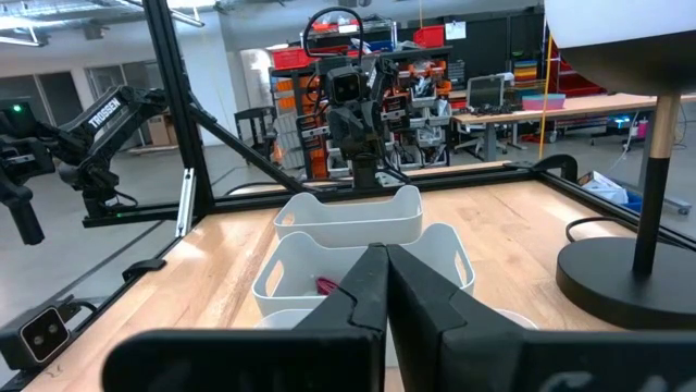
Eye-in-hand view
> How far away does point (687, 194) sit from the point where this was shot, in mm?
Close to 2474 mm.
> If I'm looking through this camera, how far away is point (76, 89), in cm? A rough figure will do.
Somewhere near 469 cm.
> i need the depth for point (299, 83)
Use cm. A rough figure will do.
Close to 268 cm.
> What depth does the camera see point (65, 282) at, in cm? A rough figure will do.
The depth is 236 cm.
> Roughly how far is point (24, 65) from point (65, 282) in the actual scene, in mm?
Around 3883 mm, point to point.
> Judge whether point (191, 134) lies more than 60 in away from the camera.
No.
